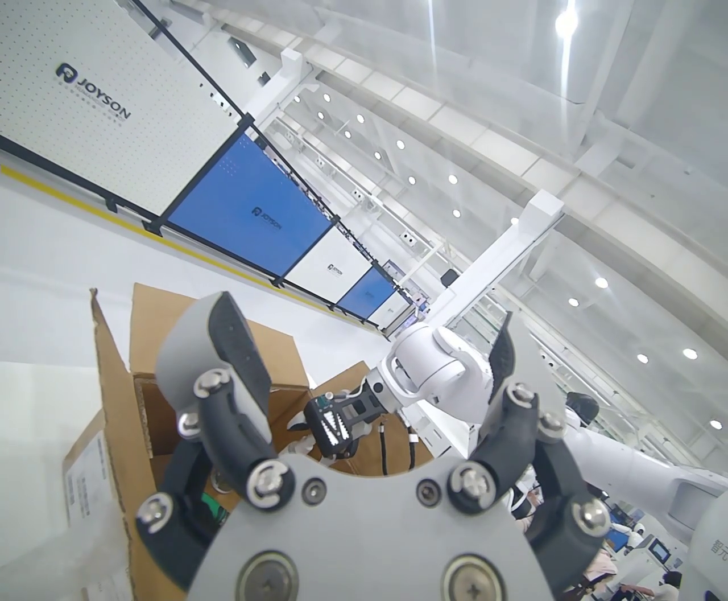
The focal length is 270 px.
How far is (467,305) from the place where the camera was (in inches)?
243.81

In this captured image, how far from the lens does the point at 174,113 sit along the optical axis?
1.645m

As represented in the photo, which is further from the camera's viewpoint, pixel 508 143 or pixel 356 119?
pixel 356 119

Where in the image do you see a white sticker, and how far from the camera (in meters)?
(85,485), 0.245 meters

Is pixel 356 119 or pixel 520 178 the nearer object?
pixel 520 178

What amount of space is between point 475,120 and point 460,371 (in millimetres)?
6771

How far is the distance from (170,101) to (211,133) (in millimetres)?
295

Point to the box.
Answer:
(112, 365)

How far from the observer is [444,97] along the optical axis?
5661 millimetres

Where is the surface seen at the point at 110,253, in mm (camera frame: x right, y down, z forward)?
(-1518, -271, 1497)

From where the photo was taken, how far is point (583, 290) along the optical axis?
6236 millimetres

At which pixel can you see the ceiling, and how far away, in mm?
[512, 85], 4546 mm

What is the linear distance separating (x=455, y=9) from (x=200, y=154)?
509.9 cm

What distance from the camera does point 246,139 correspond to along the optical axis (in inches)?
79.49

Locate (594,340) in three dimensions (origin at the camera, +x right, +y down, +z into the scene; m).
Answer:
(5.622, 1.008, 6.681)

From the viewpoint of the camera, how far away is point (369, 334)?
5351 millimetres

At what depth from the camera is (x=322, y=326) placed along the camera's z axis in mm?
3611

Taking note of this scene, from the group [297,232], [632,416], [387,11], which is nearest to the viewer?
[297,232]

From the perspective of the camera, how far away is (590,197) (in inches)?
182.98

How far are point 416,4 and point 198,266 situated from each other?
5.841m
